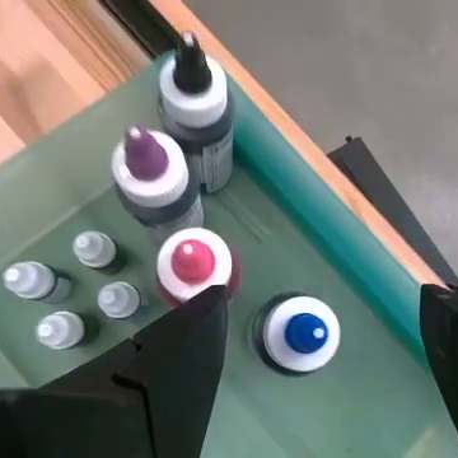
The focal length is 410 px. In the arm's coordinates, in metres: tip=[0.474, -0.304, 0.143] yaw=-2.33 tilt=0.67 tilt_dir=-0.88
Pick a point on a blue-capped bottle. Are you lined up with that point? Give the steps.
Blue-capped bottle: pixel (302, 333)
Going straight down, the gripper lands at: (309, 316)
Gap right in the image ≈ -0.002 m
Gap up in the image ≈ -0.006 m
Image right, in the arm's axes = (cos(yaw), sin(yaw)) = (cos(-2.33), sin(-2.33)) = (-0.688, -0.725)
Image up, in the arm's axes = (-sin(yaw), cos(yaw)) = (0.725, -0.688)
Move = gap right × image right + gap up × image up = -0.002 × (-0.688, -0.725) + (-0.006) × (0.725, -0.688) = (-0.003, 0.006) m
New position = tip + move = (0.474, -0.304) + (-0.003, 0.006) = (0.471, -0.298) m
Length of the move = √((-0.003)² + 0.006²) = 0.007 m
Lined up (within 0.02 m)? 0.007 < 0.02, so yes
